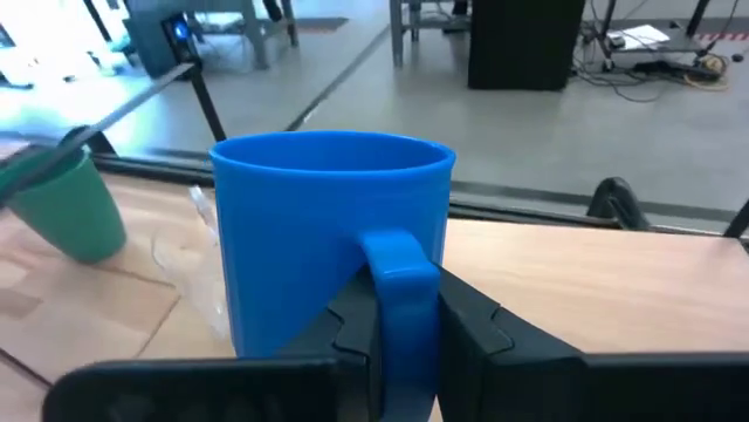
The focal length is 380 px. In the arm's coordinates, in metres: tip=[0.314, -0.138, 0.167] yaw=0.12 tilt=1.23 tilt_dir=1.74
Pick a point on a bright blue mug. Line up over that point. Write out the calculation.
Bright blue mug: at (334, 235)
Where the gripper would land: (409, 274)
Gap right in the image ≈ -0.019 m
Gap up in the image ≈ 0.002 m
Image right, in the arm's axes = (cos(yaw), sin(yaw)) = (cos(0.12), sin(0.12)) = (0.993, 0.120)
Image up, in the arm's axes = (-sin(yaw), cos(yaw)) = (-0.120, 0.993)
Move = gap right * image right + gap up * image up = -0.019 * (0.993, 0.120) + 0.002 * (-0.120, 0.993) = (-0.019, 0.000) m
Target = tip + move = (0.314, -0.138) + (-0.019, 0.000) = (0.295, -0.138) m
Distance to move = sqrt((-0.019)^2 + 0.000^2) = 0.019 m
Lined up already (within 0.02 m)? 0.019 < 0.02, so yes
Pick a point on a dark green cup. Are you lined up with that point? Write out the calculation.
Dark green cup: at (70, 205)
Where the gripper would land: (409, 274)
Gap right in the image ≈ -0.303 m
Gap up in the image ≈ 0.193 m
Image right, in the arm's axes = (cos(yaw), sin(yaw)) = (cos(0.12), sin(0.12)) = (0.993, 0.120)
Image up, in the arm's axes = (-sin(yaw), cos(yaw)) = (-0.120, 0.993)
Move = gap right * image right + gap up * image up = -0.303 * (0.993, 0.120) + 0.193 * (-0.120, 0.993) = (-0.324, 0.155) m
Target = tip + move = (0.314, -0.138) + (-0.324, 0.155) = (-0.010, 0.017) m
Distance to move = sqrt((-0.324)^2 + 0.155^2) = 0.359 m
Lined up (within 0.02 m)? 0.359 >= 0.02, so no
